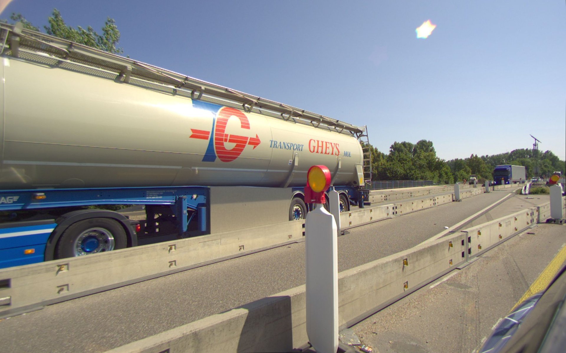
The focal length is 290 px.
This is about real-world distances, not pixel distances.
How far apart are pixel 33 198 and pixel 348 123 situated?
992 cm

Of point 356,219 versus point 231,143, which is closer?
point 231,143

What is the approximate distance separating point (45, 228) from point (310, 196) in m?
6.70

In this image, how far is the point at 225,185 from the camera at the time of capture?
7849 millimetres

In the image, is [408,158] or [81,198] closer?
[81,198]

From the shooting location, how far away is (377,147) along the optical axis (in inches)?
2783

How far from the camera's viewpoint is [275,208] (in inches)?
320

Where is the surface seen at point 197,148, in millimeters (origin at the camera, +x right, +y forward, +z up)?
(-1800, 6468, 521)

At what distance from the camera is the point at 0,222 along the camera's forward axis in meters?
4.63

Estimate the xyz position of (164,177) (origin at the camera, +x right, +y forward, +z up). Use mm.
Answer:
(-2466, 6294, -90)

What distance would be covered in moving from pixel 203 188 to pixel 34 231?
3.34 metres

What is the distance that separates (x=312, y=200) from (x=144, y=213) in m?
5.31

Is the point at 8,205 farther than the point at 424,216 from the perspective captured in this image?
No

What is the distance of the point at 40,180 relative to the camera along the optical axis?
478 cm

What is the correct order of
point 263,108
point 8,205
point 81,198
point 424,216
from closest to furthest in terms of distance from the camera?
point 8,205, point 81,198, point 263,108, point 424,216

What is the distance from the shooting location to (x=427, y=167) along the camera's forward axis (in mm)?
63755

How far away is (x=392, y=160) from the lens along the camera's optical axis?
77779 millimetres

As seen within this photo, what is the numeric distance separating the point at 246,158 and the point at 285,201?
174 centimetres

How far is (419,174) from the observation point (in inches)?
2398

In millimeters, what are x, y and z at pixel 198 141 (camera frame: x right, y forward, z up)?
(-1778, 6425, 675)

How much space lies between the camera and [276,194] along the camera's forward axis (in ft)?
26.9

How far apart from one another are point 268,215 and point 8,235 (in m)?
5.18

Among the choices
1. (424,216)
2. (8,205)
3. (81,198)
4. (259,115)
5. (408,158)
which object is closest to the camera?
(8,205)
